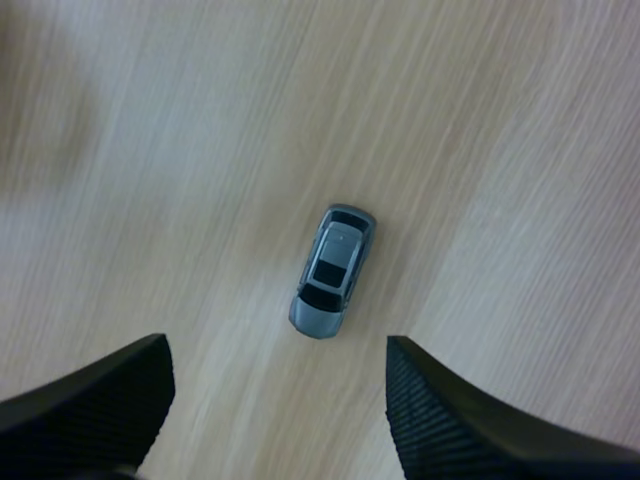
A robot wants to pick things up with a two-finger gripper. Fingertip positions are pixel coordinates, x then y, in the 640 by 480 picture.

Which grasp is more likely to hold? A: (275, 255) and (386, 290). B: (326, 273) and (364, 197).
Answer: A

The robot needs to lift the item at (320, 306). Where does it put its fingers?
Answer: [[286, 254], [376, 287]]

